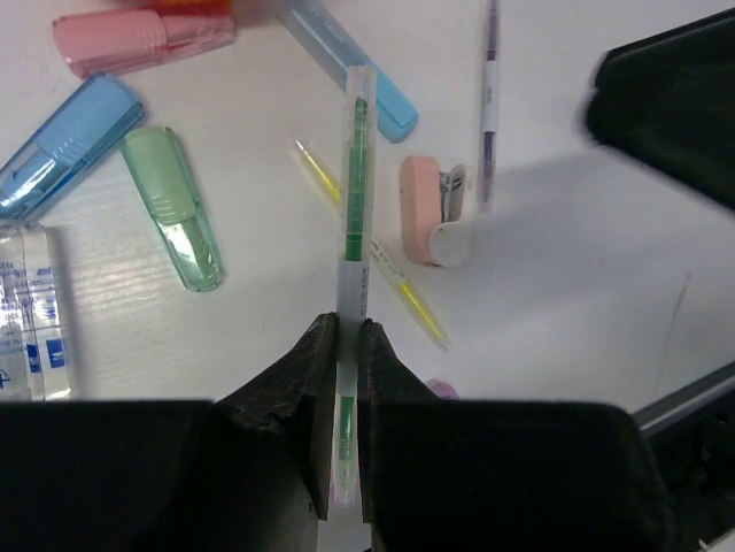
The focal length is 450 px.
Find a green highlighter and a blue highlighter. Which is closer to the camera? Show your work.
Green highlighter: at (154, 155), depth ≈ 21.9 cm
Blue highlighter: at (319, 33), depth ≈ 25.2 cm
Compare the depths: 21.9 < 25.2
Closer: green highlighter
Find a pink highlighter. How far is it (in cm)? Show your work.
Pixel: (121, 40)
Endpoints: (58, 48), (234, 29)
Size in the image = √((234 - 58)² + (48 - 29)²) = 177 px
Actual size ≈ 8.3 cm
Depth = focal length · actual size / size in the image = 450 · 8.3 / 177 = 21.1 cm
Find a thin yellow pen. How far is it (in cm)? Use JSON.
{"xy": [396, 278], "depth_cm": 27.1}
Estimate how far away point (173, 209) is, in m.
0.22
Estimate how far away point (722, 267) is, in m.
0.38
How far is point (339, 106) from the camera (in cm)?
26.5
